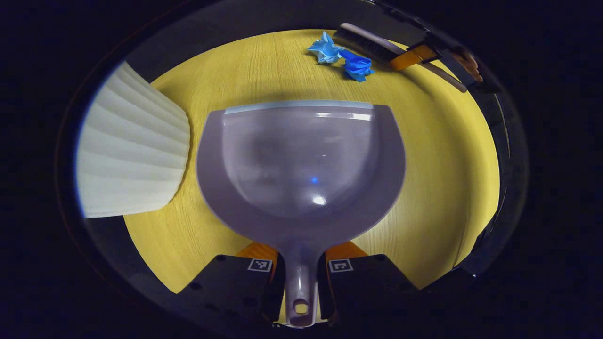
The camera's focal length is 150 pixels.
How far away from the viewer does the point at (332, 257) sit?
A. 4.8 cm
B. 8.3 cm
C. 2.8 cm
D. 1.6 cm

B

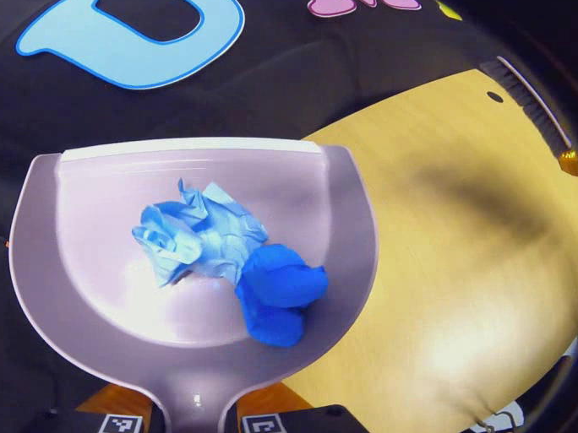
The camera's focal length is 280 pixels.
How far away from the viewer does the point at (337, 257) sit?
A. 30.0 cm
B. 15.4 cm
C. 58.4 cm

B

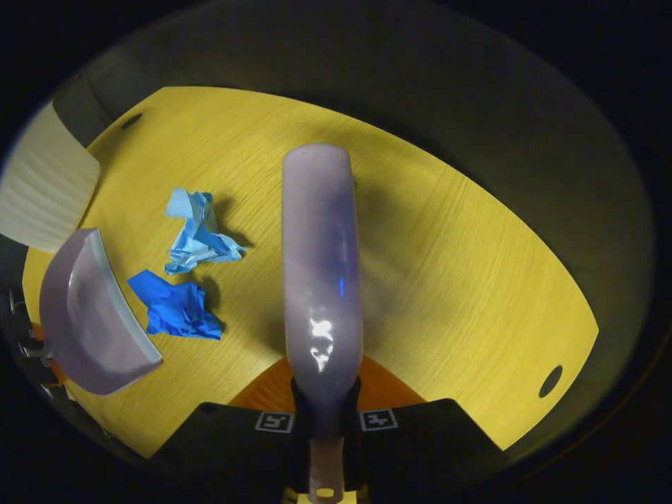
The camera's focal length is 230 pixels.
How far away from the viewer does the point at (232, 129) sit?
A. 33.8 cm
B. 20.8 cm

B

